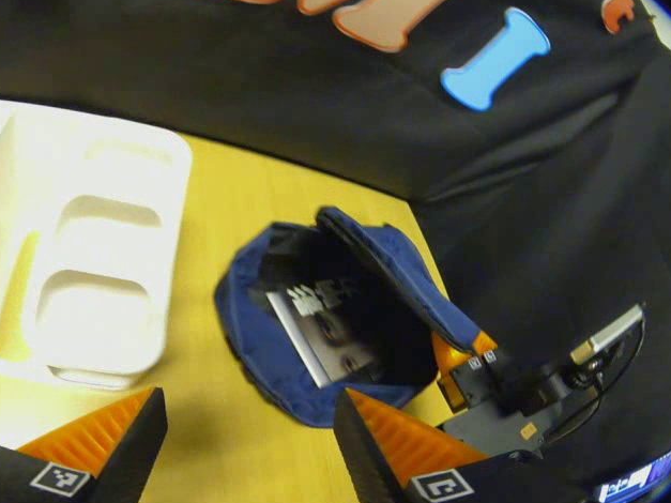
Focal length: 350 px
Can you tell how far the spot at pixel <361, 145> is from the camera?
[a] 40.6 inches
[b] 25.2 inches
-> b
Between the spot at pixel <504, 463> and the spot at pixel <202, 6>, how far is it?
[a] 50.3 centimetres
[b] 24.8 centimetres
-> a
